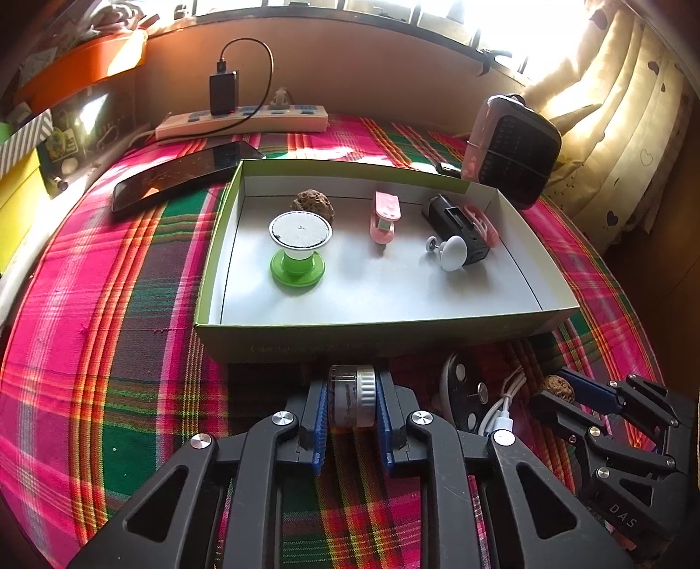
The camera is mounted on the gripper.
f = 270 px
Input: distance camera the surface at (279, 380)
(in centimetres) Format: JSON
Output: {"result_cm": 12.2}
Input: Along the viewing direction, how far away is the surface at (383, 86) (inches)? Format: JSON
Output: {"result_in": 15.6}
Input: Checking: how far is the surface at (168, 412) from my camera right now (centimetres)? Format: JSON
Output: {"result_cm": 9.9}
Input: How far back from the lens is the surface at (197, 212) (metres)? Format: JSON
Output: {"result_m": 0.183}
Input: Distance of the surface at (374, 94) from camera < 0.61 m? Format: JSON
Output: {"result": true}
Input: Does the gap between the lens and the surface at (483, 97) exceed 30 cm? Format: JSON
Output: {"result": true}
